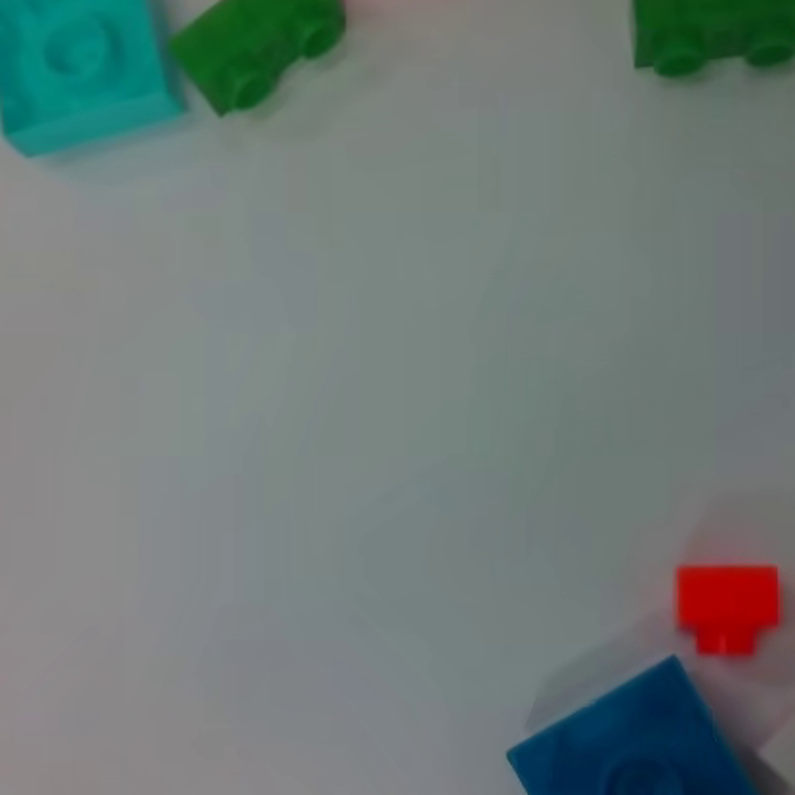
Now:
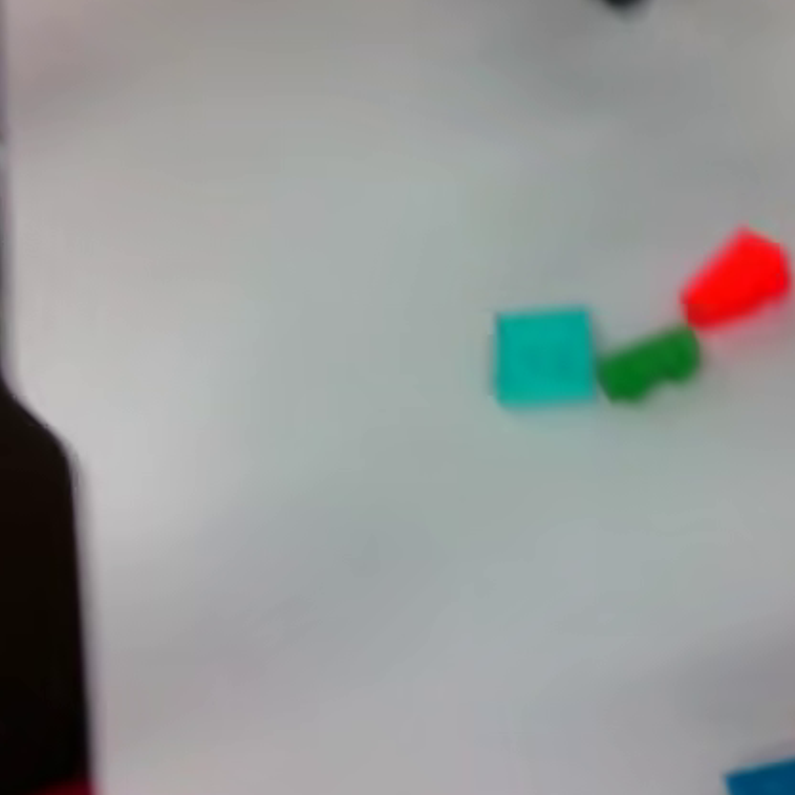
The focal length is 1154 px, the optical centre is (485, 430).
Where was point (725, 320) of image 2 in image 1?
out of view
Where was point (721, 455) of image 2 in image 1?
[407, 172]
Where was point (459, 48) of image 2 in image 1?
out of view
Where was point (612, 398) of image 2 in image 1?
[213, 106]
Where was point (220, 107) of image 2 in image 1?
out of view
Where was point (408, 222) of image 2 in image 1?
out of view
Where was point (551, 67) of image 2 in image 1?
out of view
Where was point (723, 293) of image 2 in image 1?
out of view
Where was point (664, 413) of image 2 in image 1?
[302, 117]
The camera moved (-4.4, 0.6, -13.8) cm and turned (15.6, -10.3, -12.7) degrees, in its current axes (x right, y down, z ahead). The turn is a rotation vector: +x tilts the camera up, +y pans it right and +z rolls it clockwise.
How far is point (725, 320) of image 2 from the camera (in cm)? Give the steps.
Match in image 1: out of view, so can't triangulate
Estimated depth ≈ 37.6 cm
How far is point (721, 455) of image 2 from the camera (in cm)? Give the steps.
Match in image 1: (407, 172)
Lens distortion: small
Corrected for the turn = (407, 172) rotated by (-15.6, 10.3, 12.7) degrees = (637, 500)
Disparity in x = 637 − 721 = -84 px
Pixels from centre = 637 − 485 = 152 px
Depth = (focal length × move right − pixels from centre × move ahead) / disparity = (1154 × (-4.4) − 152 × (-13.8)) / (-84) = (-5077.6 − (-2097.6)) / (-84) = -2980 / (-84) = 35.5 cm
